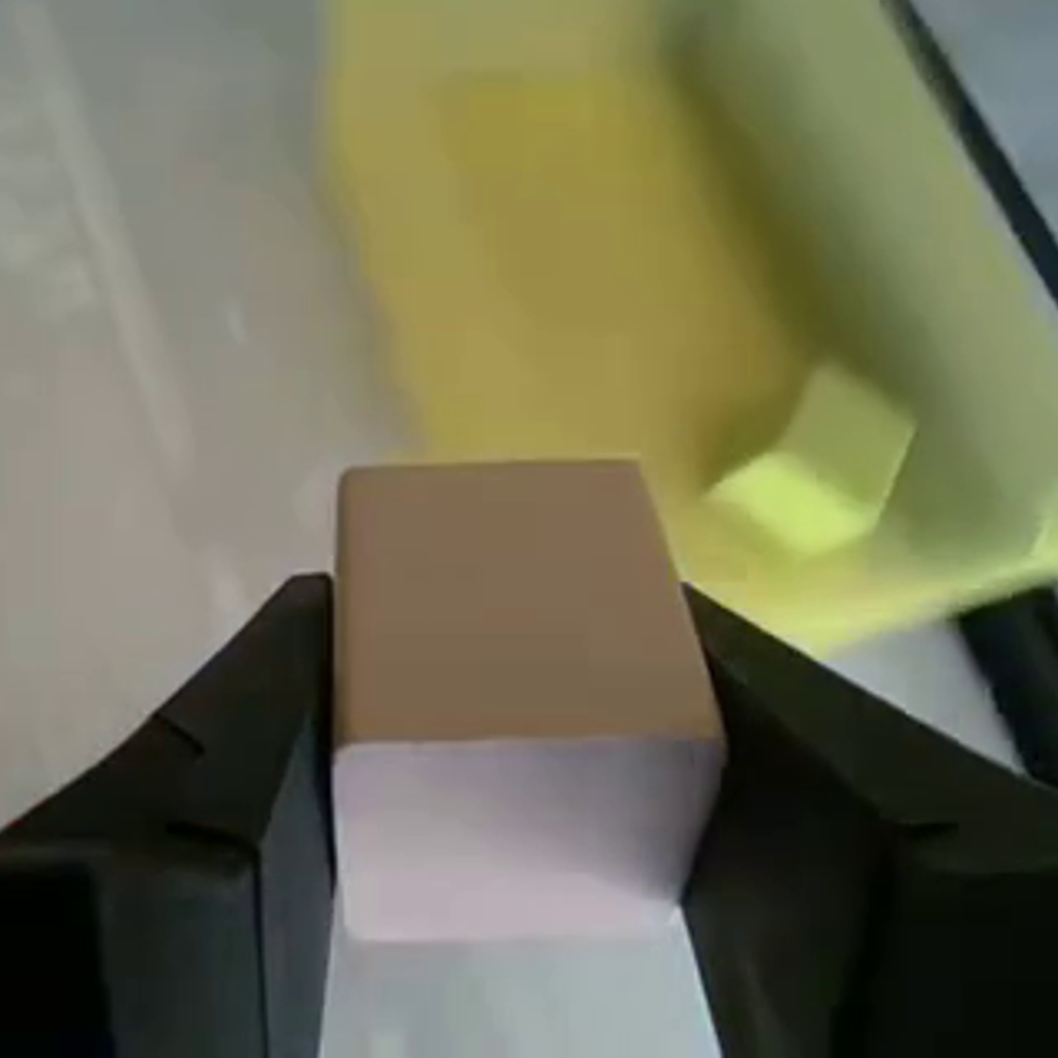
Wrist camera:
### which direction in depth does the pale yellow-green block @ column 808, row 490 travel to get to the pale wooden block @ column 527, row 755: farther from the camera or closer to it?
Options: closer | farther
closer

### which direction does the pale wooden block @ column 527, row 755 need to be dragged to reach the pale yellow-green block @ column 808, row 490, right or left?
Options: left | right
right

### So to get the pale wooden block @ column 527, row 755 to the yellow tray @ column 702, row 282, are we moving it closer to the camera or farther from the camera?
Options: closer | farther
farther

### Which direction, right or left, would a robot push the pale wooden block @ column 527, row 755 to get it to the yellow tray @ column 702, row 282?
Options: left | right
right

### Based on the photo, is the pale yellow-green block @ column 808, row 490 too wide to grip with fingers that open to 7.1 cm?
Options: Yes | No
No

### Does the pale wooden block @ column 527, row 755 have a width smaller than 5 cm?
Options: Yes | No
Yes

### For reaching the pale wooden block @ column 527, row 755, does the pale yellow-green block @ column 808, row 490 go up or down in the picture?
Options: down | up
down

